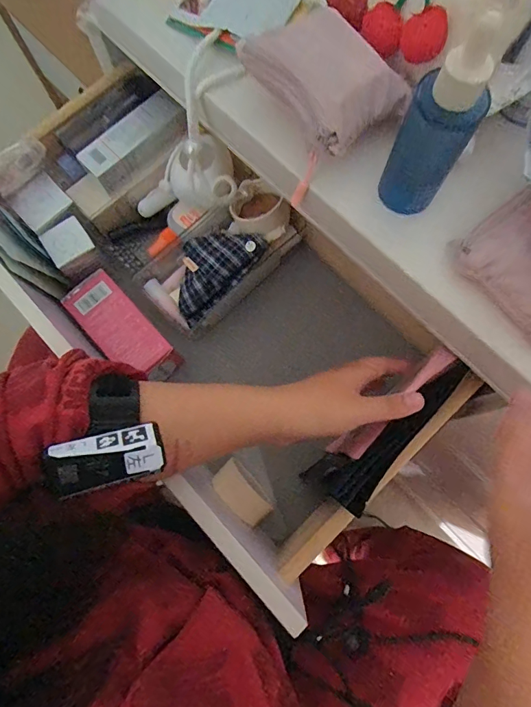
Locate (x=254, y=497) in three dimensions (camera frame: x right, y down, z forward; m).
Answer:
(-0.011, 0.150, 0.429)

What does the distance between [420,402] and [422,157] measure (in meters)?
0.18

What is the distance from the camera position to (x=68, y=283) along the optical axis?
18.33 inches

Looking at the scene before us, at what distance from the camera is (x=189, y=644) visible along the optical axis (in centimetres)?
29.4

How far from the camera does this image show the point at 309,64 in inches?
11.75

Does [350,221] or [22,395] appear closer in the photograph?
[22,395]

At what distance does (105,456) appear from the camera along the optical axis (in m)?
0.25

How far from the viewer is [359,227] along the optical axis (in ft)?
1.12

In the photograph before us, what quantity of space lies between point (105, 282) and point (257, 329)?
0.20 m

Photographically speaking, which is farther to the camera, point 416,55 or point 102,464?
point 416,55

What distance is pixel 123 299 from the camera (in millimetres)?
473

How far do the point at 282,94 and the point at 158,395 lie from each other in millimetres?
253

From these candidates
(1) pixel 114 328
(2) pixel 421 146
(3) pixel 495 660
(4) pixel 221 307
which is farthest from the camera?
(4) pixel 221 307

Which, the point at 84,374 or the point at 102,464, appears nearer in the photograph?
the point at 102,464

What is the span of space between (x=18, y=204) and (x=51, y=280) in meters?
0.10

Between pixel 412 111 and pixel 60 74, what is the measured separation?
1037mm

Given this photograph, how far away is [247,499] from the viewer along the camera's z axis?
42.4cm

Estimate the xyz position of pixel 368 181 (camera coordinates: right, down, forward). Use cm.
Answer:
(8.4, -13.9, 33.3)

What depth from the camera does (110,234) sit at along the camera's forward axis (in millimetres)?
521

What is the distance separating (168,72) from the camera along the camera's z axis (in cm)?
41.7

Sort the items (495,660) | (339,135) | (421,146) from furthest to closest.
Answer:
1. (339,135)
2. (421,146)
3. (495,660)

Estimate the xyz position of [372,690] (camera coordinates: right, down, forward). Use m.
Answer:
(0.105, 0.333, 0.405)
